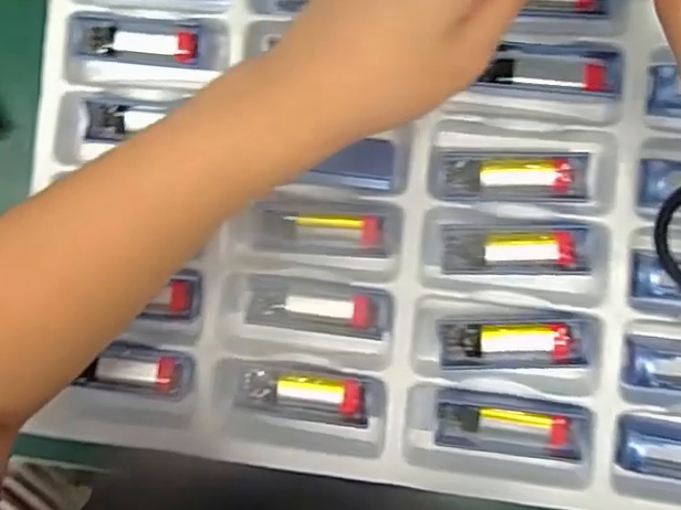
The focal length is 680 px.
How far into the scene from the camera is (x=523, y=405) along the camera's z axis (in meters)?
0.39

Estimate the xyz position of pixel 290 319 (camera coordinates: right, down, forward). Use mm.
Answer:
(-29, 36, 394)

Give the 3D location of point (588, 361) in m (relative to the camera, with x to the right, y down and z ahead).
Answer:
(0.133, 0.056, 0.381)

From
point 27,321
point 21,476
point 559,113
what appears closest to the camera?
point 27,321

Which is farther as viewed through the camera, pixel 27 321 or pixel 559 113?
pixel 559 113

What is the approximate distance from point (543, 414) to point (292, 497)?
0.14 meters

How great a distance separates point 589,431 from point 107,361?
0.898 ft

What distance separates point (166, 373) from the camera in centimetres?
40.6

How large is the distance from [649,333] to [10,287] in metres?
0.32

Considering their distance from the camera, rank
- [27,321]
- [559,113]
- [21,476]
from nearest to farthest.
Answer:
1. [27,321]
2. [559,113]
3. [21,476]

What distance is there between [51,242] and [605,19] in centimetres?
31.2

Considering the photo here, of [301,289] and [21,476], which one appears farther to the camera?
[21,476]

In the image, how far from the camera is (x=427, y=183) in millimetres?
384

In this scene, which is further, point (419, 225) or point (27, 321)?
point (419, 225)

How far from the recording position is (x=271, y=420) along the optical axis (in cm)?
39.6

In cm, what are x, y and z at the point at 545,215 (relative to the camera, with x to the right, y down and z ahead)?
(11.3, -2.2, 37.8)

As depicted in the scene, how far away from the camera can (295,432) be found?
0.40 metres

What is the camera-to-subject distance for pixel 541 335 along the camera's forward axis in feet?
1.26

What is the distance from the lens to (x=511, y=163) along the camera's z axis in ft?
1.24

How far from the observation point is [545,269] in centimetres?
38.1

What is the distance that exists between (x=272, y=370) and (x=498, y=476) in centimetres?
13.9

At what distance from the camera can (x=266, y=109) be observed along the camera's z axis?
276 mm

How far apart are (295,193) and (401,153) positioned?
0.07m
